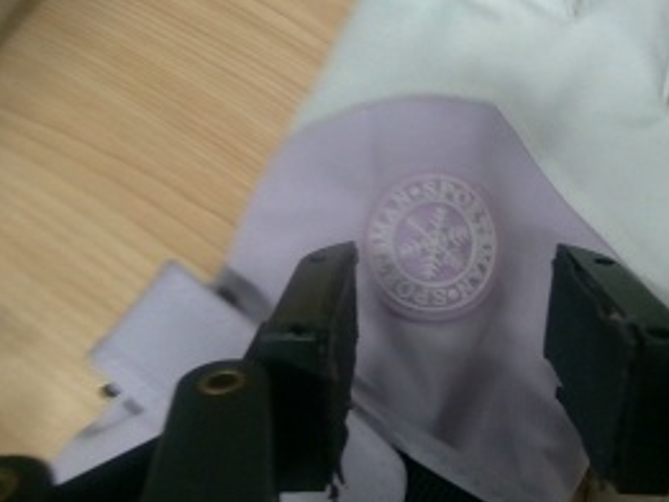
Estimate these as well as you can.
<question>Quick sanity check: the spot at column 103, row 498 more than 100 mm out from the camera?</question>
<answer>No</answer>
<question>Quick sanity check: the spot at column 214, row 90 more than 150 mm out from the camera?</question>
<answer>Yes</answer>
<question>Quick sanity check: the spot at column 508, row 213 more than 230 mm out from the camera?</question>
<answer>No</answer>
<question>Quick sanity check: the spot at column 660, row 267 more than 200 mm out from the camera?</question>
<answer>No</answer>
<question>Quick sanity check: the spot at column 470, row 203 more than 50 mm out from the camera?</question>
<answer>Yes</answer>
<question>Quick sanity check: the spot at column 193, row 464 more than 75 mm out from the camera?</question>
<answer>No</answer>
